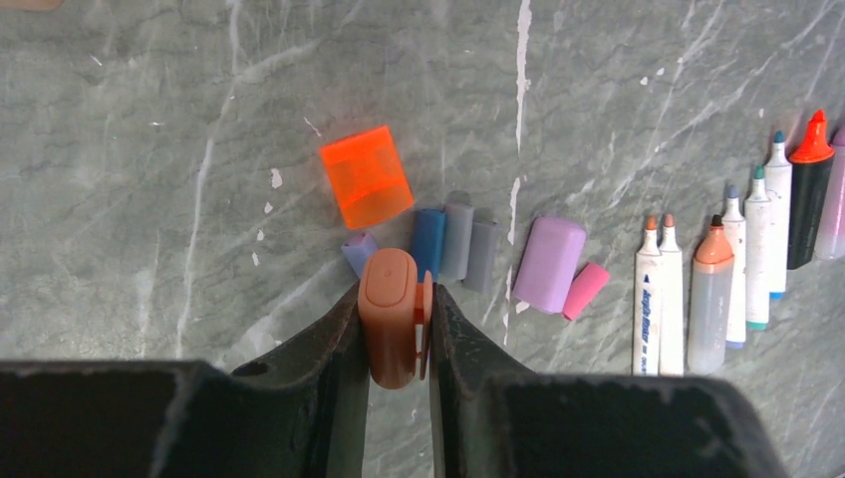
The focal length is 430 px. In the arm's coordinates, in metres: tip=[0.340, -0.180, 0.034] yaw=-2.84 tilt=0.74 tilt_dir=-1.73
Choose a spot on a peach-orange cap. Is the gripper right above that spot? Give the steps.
Peach-orange cap: at (362, 163)
Spot straight below the gripper: (379, 268)
Offset right in the picture ~ -0.010 m
Offset up in the picture ~ 0.043 m
Picture right, in the arm's axes = (cos(yaw), sin(yaw)) = (cos(-2.84), sin(-2.84)) = (-0.955, -0.297)
Picture up, in the arm's axes = (-sin(yaw), cos(yaw)) = (0.297, -0.955)
Move = offset right * picture right + offset up * picture up = -0.010 * (-0.955, -0.297) + 0.043 * (0.297, -0.955) = (0.022, -0.038) m
New position = tip + move = (0.340, -0.180) + (0.022, -0.038) = (0.362, -0.218) m
Distance to move = sqrt(0.022**2 + (-0.038)**2) = 0.044 m
Lined up (within 0.02 m)? 0.044 >= 0.02, so no
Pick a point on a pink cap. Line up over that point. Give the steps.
Pink cap: at (594, 276)
Spot straight below the gripper: (379, 268)
Offset right in the picture ~ 0.109 m
Offset up in the picture ~ -0.014 m
Picture right, in the arm's axes = (cos(yaw), sin(yaw)) = (cos(-2.84), sin(-2.84)) = (-0.955, -0.297)
Picture up, in the arm's axes = (-sin(yaw), cos(yaw)) = (0.297, -0.955)
Move = offset right * picture right + offset up * picture up = 0.109 * (-0.955, -0.297) + (-0.014) * (0.297, -0.955) = (-0.108, -0.019) m
New position = tip + move = (0.340, -0.180) + (-0.108, -0.019) = (0.232, -0.199) m
Distance to move = sqrt((-0.108)**2 + (-0.019)**2) = 0.110 m
Lined up already (within 0.02 m)? 0.110 >= 0.02, so no
